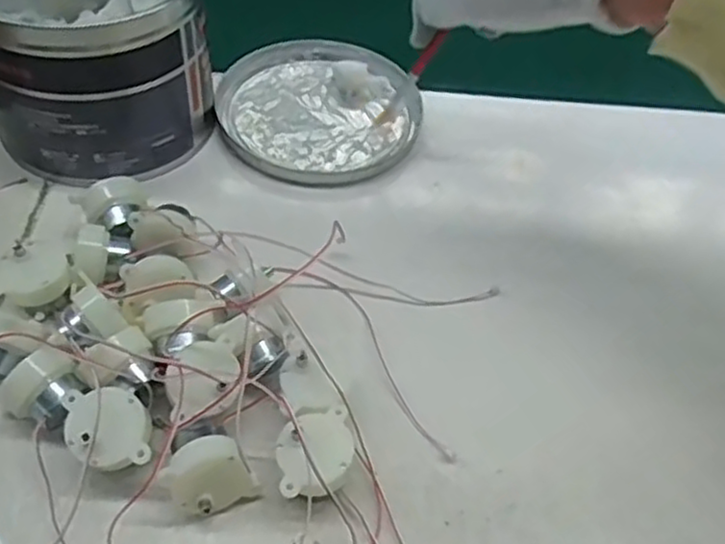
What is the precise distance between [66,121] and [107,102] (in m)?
0.023

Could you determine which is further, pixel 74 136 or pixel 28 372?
pixel 74 136

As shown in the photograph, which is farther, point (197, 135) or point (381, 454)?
point (197, 135)

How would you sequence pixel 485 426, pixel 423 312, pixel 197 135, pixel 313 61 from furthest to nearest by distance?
pixel 313 61 > pixel 197 135 > pixel 423 312 > pixel 485 426

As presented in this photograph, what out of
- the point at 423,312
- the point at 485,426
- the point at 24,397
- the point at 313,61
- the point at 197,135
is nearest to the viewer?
the point at 24,397

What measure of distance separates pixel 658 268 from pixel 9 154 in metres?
0.378

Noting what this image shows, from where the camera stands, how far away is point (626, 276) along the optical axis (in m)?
0.406

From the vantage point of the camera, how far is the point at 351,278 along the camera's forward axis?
1.280 feet

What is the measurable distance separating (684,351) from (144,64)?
321 millimetres

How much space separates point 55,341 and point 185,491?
0.088m

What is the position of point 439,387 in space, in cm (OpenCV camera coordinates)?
(3.7, 5.6, 35.0)

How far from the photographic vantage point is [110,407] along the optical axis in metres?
0.299

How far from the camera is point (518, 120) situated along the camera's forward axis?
48.0cm

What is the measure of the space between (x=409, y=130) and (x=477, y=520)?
25.3 centimetres

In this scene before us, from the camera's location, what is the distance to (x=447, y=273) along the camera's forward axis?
0.397 metres

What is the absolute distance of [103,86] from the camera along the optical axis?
386 mm

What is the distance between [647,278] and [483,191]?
106 millimetres

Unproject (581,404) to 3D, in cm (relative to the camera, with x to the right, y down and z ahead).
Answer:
(10.5, 6.3, 35.1)

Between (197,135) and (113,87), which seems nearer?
(113,87)

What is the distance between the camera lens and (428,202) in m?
0.430

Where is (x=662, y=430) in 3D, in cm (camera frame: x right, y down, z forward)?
(14.2, 7.5, 34.5)

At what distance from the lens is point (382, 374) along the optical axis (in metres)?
0.351

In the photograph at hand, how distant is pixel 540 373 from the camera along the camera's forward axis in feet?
1.182
